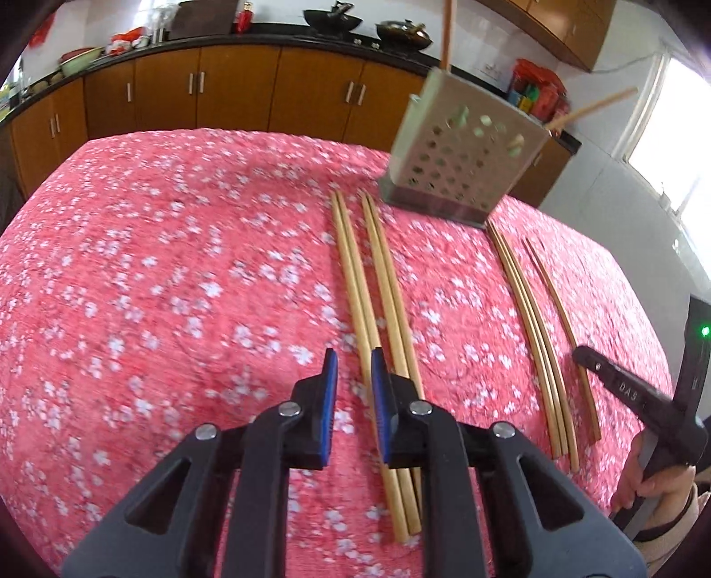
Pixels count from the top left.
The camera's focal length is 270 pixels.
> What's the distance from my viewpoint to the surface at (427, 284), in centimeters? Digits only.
20.3
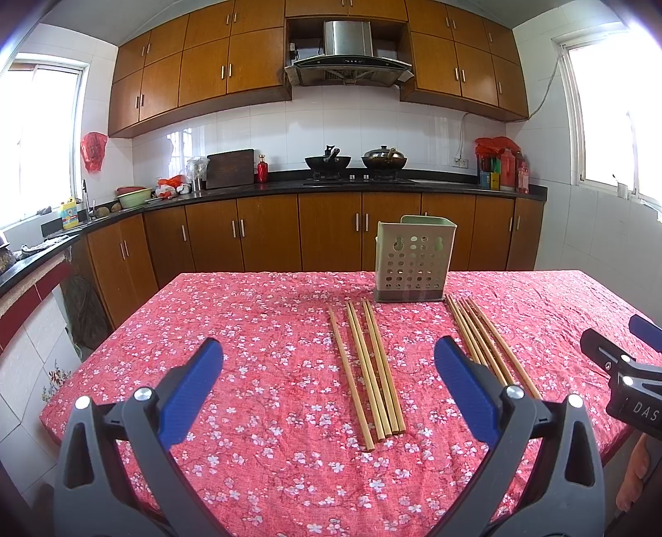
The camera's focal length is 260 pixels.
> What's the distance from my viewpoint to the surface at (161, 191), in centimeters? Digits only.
168.4
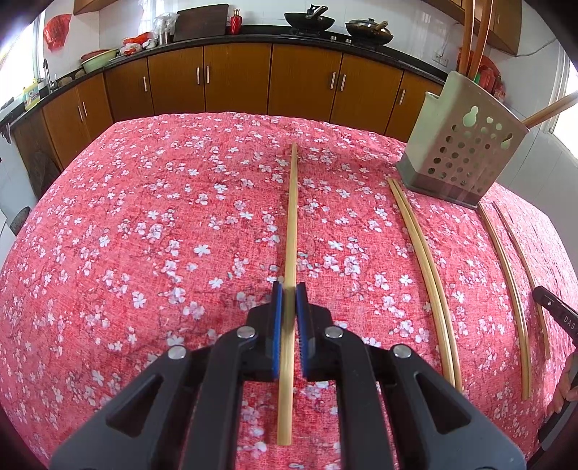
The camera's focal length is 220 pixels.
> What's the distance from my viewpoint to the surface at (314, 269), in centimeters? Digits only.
14.1
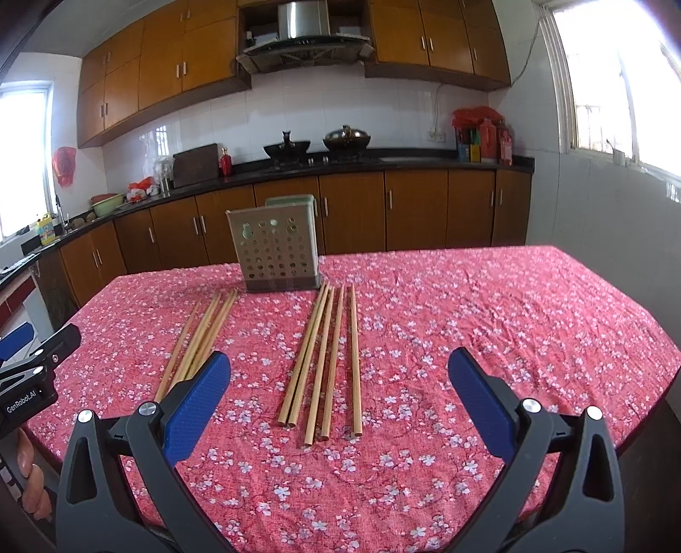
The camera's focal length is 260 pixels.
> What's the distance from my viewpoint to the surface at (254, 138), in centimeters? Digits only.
171.9
